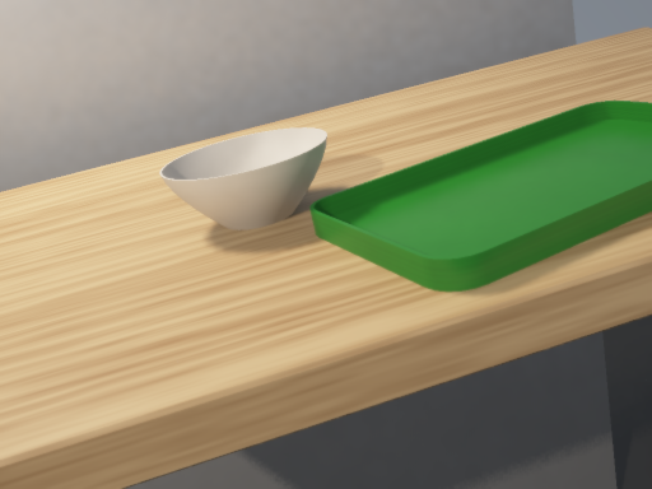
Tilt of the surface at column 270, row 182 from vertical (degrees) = 29
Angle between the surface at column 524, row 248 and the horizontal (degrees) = 90
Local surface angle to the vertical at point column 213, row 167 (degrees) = 31
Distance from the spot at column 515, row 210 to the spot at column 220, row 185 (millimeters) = 174
